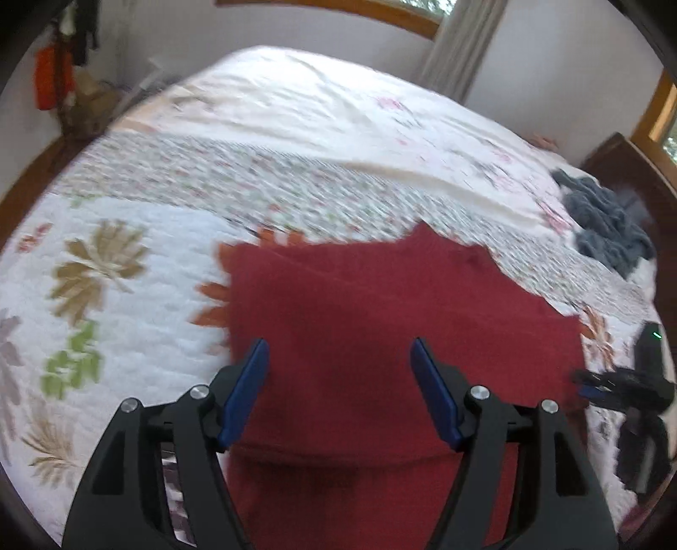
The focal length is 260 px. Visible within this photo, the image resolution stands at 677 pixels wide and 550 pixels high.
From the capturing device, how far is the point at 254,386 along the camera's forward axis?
3.65 inches

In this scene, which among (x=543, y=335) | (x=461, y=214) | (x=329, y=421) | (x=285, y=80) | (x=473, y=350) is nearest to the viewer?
(x=329, y=421)

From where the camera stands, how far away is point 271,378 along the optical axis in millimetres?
158

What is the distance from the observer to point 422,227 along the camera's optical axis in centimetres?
32.3

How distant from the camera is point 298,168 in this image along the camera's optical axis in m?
0.352

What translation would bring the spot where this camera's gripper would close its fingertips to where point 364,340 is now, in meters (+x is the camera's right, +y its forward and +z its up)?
(0.020, 0.073, -0.016)

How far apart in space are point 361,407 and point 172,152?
41.2cm

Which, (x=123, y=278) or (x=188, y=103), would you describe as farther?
(x=188, y=103)

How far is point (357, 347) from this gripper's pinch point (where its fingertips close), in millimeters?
71

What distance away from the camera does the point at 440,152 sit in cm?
53.7

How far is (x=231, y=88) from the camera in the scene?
1.592ft

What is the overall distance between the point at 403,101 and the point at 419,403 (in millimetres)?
888

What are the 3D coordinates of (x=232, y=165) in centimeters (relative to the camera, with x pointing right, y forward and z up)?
(-14.8, 31.5, 15.6)

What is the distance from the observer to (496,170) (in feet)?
1.912

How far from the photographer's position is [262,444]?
0.126m

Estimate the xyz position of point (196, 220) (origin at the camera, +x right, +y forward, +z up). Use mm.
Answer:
(-152, 242, 61)

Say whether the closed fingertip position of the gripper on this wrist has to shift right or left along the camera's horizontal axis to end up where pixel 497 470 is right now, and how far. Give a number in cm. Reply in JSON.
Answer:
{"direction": "right", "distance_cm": 3.9}

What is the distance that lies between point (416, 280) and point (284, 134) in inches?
13.93

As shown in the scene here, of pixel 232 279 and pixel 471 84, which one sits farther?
pixel 471 84

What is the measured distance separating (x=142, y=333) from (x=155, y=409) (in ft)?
0.434

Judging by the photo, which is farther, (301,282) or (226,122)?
(226,122)

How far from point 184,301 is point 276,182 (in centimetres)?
20.3

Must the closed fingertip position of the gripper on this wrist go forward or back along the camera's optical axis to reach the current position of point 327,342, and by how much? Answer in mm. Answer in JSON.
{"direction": "forward", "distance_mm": 61}

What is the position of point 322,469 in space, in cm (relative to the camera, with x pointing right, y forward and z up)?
(-1.2, 14.0, -13.0)

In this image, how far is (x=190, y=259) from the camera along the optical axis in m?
0.209

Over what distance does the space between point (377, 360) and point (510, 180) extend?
2.207 ft

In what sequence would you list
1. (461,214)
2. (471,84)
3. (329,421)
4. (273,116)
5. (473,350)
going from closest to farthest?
(329,421) < (473,350) < (461,214) < (273,116) < (471,84)
